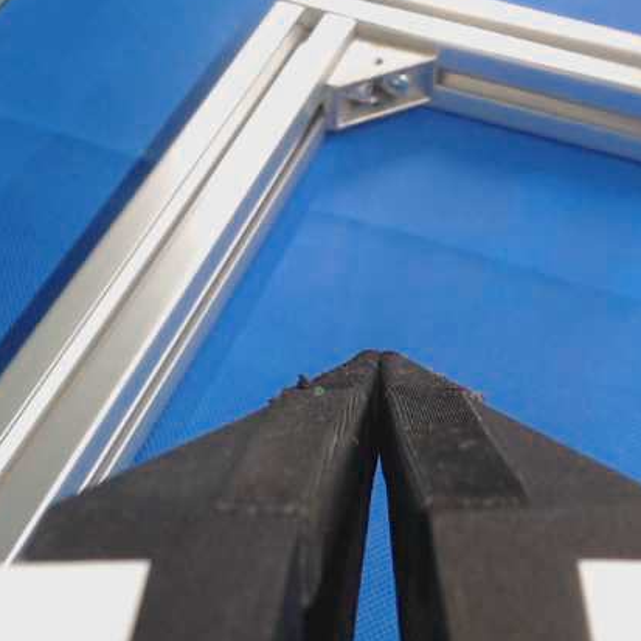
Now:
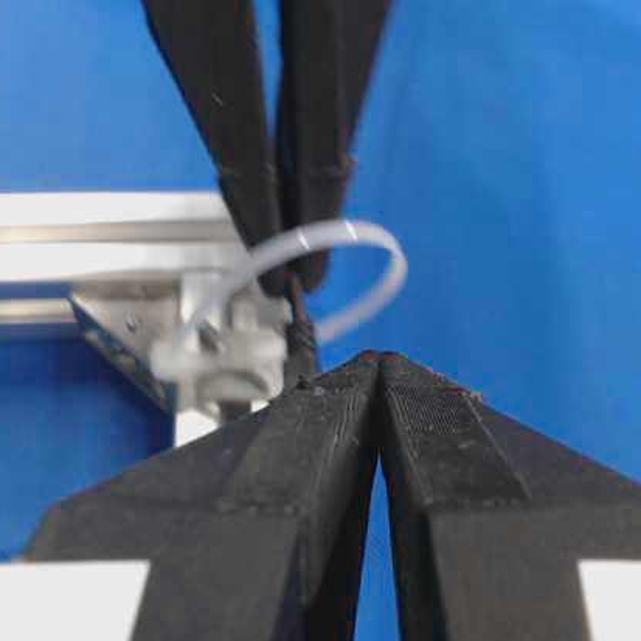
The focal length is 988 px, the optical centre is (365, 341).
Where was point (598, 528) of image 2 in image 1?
on the gripper
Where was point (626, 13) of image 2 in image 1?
out of view
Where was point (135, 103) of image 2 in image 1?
out of view
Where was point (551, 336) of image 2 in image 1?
out of view
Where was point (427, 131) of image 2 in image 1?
out of view
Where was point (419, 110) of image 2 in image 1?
out of view
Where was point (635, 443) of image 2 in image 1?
out of view
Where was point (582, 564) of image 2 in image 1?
on the gripper
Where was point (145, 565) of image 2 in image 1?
on the gripper
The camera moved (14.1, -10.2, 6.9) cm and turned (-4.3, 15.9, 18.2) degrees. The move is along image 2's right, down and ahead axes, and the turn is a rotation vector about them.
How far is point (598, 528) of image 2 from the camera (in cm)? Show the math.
Same point in image 1: it moves with the camera, so can't triangulate
Estimated depth ≈ 7.2 cm
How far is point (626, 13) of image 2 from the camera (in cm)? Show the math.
Same point in image 1: out of view, so can't triangulate
Estimated depth ≈ 37.9 cm
